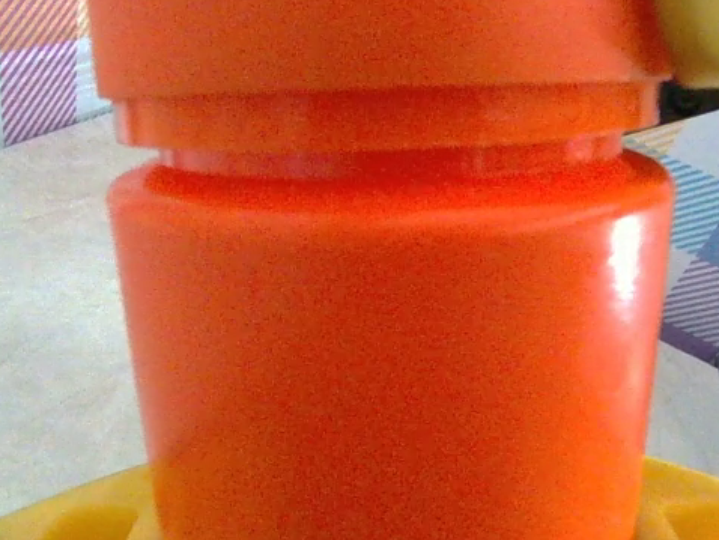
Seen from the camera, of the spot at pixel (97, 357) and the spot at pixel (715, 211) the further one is the spot at pixel (715, 211).
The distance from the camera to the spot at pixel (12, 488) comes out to 31.4 cm.
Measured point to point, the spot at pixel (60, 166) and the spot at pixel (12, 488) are 32.5 cm apart.
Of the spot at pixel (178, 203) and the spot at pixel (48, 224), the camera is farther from the spot at pixel (48, 224).
